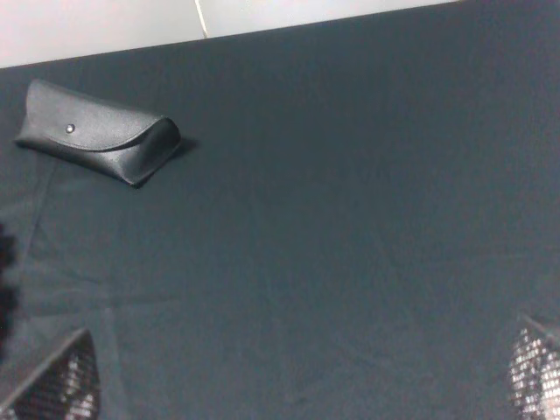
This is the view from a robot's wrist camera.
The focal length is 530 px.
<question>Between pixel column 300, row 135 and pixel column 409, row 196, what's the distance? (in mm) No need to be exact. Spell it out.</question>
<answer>one hundred twenty-seven millimetres</answer>
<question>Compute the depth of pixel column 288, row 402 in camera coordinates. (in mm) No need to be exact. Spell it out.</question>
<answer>three hundred forty-five millimetres</answer>
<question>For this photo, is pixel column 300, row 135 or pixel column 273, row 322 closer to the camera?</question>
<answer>pixel column 273, row 322</answer>
